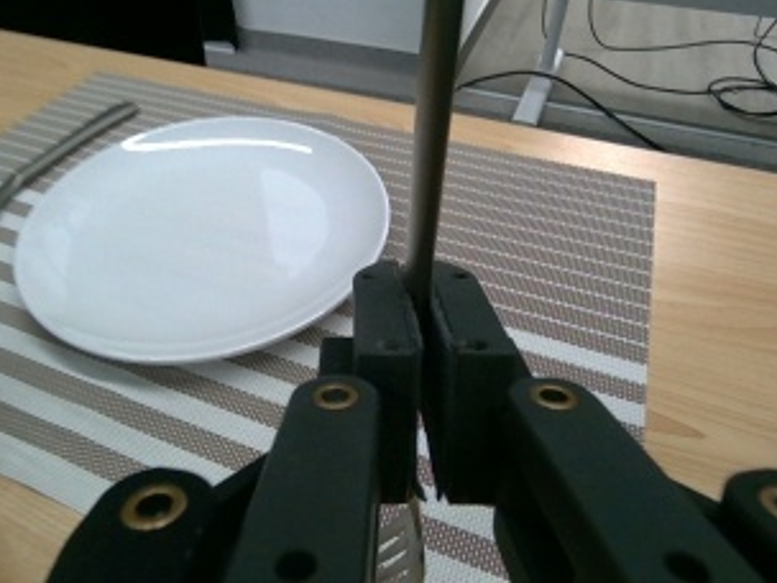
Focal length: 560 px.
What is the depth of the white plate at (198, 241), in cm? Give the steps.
Real size ≈ 19.6 cm
Edge pixels: (19, 240), (384, 240)
Size in the image = 384 - 19 = 365 px
Distance from the camera = focal length * real size / size in the image = 560 * 19.6 / 365 = 30.1 cm
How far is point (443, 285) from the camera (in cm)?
9.6
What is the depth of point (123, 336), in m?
0.255
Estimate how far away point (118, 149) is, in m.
0.354
